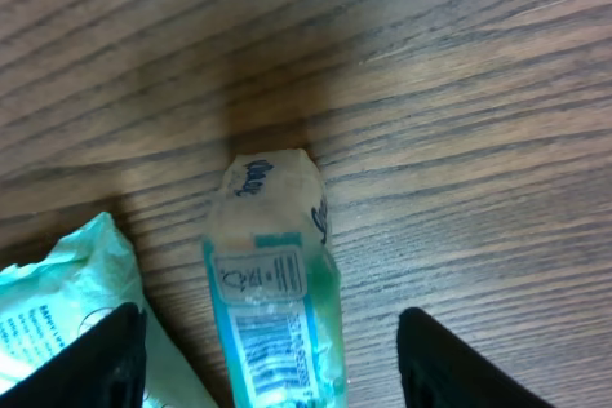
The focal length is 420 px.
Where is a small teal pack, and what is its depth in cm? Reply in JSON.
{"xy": [270, 266], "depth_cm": 8.2}
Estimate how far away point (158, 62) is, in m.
0.121
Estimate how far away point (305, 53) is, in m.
0.120
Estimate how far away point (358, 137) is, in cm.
12.8
